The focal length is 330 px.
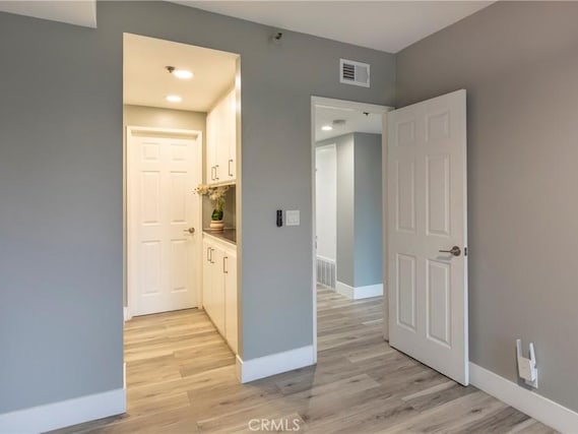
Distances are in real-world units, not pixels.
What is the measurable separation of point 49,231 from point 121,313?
0.65m

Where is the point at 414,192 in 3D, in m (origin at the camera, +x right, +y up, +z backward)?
(1.02, 0.20, -2.67)

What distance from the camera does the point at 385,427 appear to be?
1.95m

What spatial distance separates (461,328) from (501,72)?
5.80 ft

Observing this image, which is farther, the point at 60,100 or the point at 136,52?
the point at 136,52

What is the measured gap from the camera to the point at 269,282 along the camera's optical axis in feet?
8.36

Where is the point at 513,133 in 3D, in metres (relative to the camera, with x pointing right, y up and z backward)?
(1.44, 0.54, -2.11)

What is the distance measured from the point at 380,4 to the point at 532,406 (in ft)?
9.05

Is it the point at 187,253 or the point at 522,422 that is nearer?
the point at 522,422

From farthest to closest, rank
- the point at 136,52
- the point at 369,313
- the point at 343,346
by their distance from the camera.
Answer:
the point at 369,313 → the point at 343,346 → the point at 136,52

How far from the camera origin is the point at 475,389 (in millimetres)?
2325

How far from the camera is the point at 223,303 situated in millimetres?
3058

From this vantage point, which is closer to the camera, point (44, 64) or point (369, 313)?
point (44, 64)

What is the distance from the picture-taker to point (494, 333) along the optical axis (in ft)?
7.46

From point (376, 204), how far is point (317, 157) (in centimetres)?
138

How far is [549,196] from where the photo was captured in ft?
6.34

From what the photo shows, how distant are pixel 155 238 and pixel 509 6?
3.94 metres

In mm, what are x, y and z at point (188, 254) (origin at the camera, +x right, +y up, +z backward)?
(-1271, -475, -4202)

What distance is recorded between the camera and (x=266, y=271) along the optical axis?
8.31ft

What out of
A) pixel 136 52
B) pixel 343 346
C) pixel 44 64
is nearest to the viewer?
pixel 44 64

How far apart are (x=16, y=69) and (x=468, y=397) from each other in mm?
3452

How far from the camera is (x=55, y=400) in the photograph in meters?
1.97

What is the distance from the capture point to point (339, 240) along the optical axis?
16.2ft
